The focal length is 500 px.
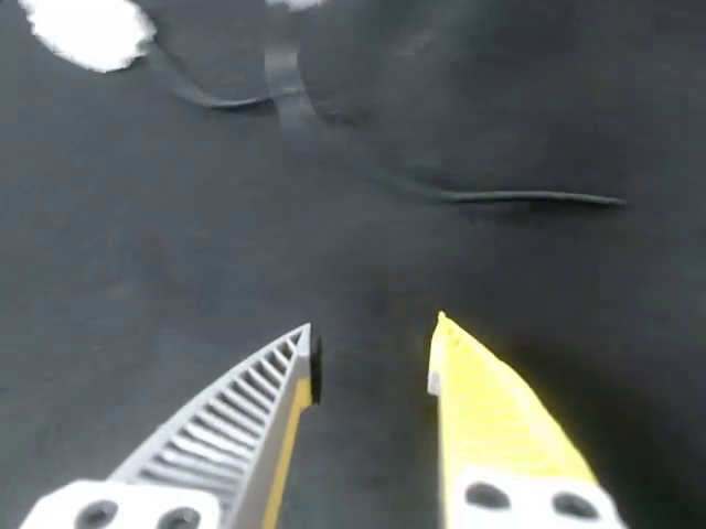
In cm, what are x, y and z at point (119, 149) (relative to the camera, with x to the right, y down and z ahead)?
(-10.1, -5.0, 23.2)

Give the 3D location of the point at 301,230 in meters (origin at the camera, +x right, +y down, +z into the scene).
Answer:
(-0.014, -0.010, 0.185)

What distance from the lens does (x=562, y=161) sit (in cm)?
16.4

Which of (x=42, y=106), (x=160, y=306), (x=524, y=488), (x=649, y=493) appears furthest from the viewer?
(x=42, y=106)

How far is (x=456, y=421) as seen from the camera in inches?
3.73

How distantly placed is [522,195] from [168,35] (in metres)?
0.189

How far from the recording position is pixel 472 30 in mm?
193

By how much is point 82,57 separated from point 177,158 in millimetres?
86

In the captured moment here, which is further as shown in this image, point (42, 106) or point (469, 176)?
point (42, 106)

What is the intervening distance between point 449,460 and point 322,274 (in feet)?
0.321

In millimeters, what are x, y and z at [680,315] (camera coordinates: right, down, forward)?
(93, 16, 138)

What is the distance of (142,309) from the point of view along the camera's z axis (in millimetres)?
195

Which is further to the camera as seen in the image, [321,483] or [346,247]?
[346,247]

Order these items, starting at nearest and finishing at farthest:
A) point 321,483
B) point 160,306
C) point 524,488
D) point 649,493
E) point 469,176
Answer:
point 524,488 < point 649,493 < point 321,483 < point 469,176 < point 160,306

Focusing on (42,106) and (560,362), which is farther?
(42,106)

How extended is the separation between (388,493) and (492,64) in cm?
15.0

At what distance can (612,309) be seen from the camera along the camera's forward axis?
0.471 ft

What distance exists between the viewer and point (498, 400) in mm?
99

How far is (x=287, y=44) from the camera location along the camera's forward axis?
22.1 centimetres

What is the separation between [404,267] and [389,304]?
0.014 meters

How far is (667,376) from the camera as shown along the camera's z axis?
13.4 cm

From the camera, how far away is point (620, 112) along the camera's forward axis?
0.536 feet

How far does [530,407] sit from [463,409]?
1.2cm
